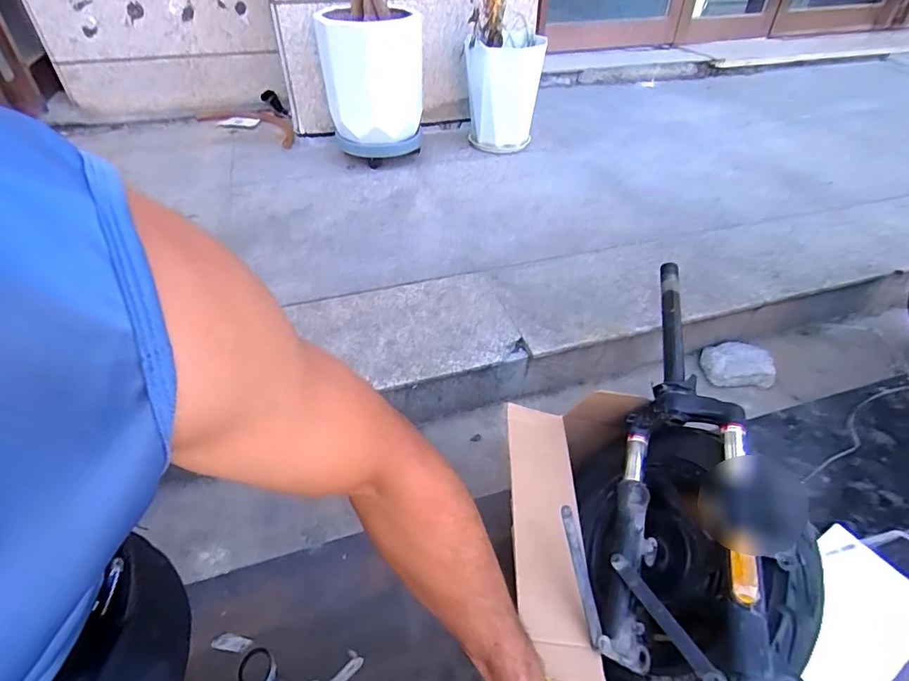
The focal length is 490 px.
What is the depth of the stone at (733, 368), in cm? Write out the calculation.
Edges: (698, 363), (775, 366)
True span ≈ 18.4 cm
Span in the image = √((775 - 698)² + (366 - 363)²) = 77 px
Depth = focal length · true span / span in the image = 490 · 18.4 / 77 = 117.1 cm
